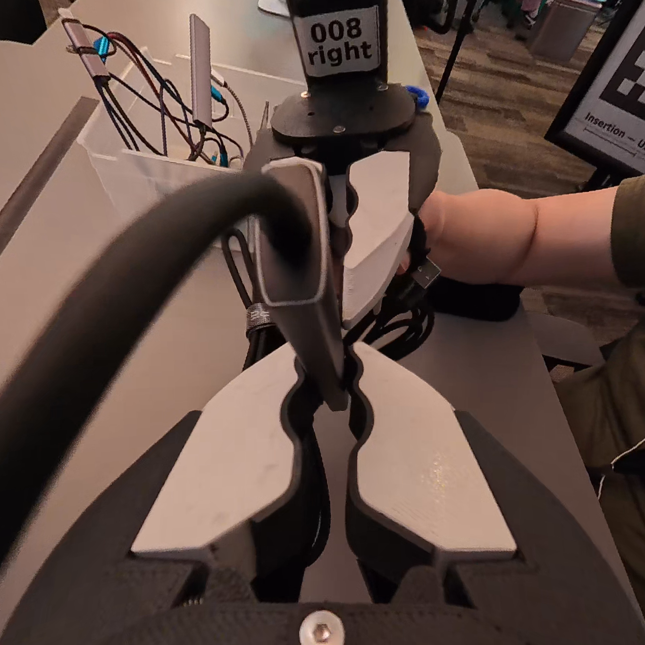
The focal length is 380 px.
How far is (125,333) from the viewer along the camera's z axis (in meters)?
0.039

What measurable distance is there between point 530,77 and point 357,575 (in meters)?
4.030

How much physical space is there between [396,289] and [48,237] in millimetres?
398

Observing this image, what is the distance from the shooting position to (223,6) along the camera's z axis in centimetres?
100.2

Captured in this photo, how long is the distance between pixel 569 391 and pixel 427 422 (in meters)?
0.492

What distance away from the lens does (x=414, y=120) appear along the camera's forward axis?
0.652ft

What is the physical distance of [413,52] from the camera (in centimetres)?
107.2

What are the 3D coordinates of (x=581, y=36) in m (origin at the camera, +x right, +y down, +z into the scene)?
(2.233, -2.394, 3.544)

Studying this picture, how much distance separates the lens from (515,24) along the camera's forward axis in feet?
13.243

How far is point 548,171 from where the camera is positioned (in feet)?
7.671

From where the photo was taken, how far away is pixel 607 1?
4.245 meters

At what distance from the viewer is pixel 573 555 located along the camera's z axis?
5.7 centimetres

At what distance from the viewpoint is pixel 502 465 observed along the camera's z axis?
7.5 cm

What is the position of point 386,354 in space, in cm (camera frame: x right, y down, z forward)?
(3.6, 2.0, 21.0)

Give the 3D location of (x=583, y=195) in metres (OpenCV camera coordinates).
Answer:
(0.275, -0.128, 0.410)

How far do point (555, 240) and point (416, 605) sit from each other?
0.451 meters

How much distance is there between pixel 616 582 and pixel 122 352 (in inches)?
3.04
